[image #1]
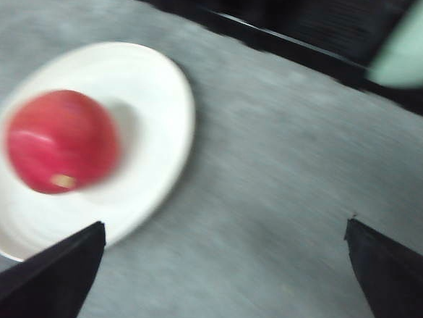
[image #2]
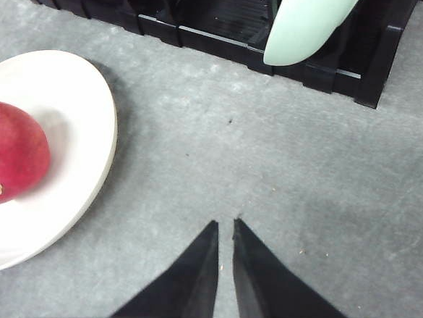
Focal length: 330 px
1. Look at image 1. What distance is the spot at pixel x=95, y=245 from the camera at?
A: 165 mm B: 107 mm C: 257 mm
B
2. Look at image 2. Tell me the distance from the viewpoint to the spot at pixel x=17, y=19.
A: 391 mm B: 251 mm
A
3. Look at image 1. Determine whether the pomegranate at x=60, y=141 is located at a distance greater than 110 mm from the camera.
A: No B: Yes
B
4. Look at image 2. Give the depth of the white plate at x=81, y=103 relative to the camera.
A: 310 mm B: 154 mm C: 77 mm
A
